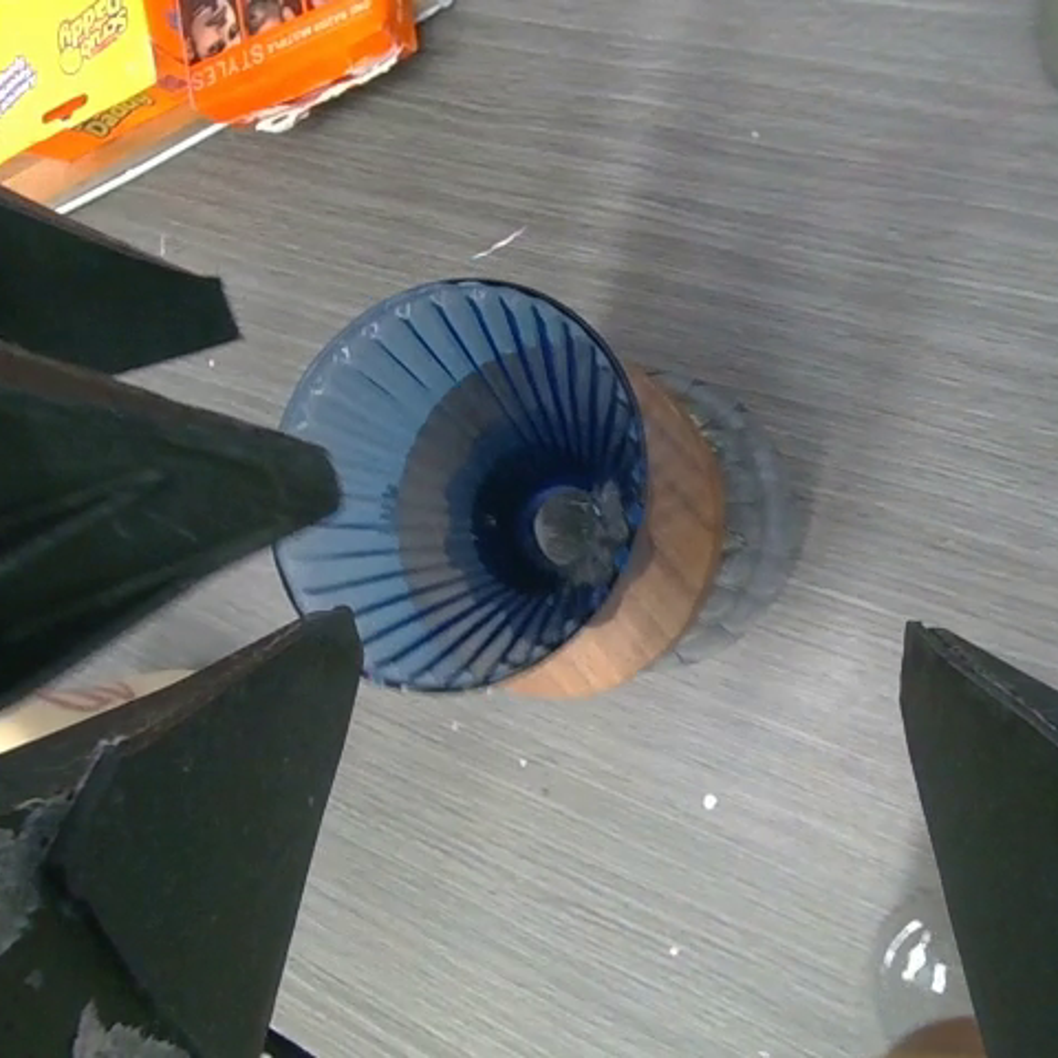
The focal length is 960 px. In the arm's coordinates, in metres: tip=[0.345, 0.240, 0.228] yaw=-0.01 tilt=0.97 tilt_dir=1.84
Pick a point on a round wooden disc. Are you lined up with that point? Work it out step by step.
Round wooden disc: pixel (666, 583)
Spot straight below the gripper: (850, 597)
Offset right in the image ~ -0.031 m
Offset up in the image ~ 0.008 m
Image right, in the arm's axes = (cos(yaw), sin(yaw)) = (cos(-0.01), sin(-0.01)) = (1.000, -0.010)
Image up, in the arm's axes = (-sin(yaw), cos(yaw)) = (0.010, 1.000)
Move = offset right * image right + offset up * image up = -0.031 * (1.000, -0.010) + 0.008 * (0.010, 1.000) = (-0.031, 0.008) m
Goal = tip + move = (0.345, 0.240) + (-0.031, 0.008) = (0.314, 0.248) m
Length of the move = sqrt((-0.031)**2 + 0.008**2) = 0.032 m
Lined up (within 0.02 m)? 0.032 >= 0.02, so no
